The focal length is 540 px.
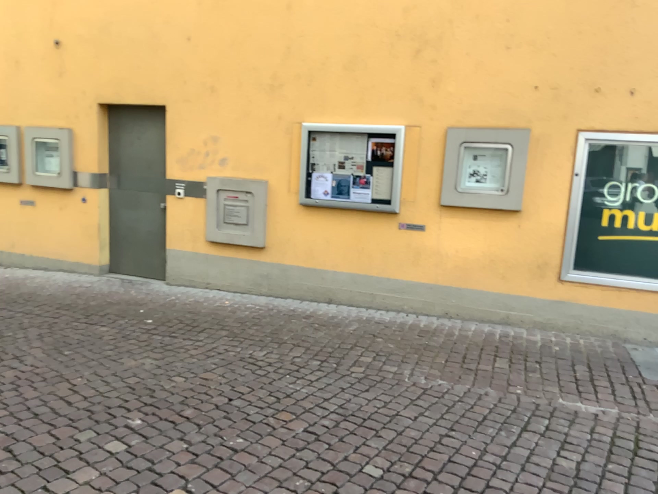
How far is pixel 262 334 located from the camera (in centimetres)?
487

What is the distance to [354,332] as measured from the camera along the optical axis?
4973mm

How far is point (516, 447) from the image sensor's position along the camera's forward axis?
2898 millimetres

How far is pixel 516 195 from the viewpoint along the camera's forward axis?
4953 mm

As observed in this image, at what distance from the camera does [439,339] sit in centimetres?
472

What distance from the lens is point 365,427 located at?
10.0 ft

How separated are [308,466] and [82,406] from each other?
140cm

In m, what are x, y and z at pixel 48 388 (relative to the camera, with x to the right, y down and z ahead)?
(-1.69, 0.87, 3.34)

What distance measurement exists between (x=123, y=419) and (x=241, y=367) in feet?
3.54

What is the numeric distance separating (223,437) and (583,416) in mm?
2163

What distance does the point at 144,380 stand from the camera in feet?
11.7

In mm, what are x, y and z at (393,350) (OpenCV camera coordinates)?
(571, 842, 4449)

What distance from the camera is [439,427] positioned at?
3.10 m

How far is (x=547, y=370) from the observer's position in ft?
13.2

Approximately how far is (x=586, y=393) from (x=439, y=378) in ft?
3.17

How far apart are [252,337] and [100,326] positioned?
1.40m

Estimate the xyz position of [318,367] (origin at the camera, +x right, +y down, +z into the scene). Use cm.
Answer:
(-4, 89, 399)
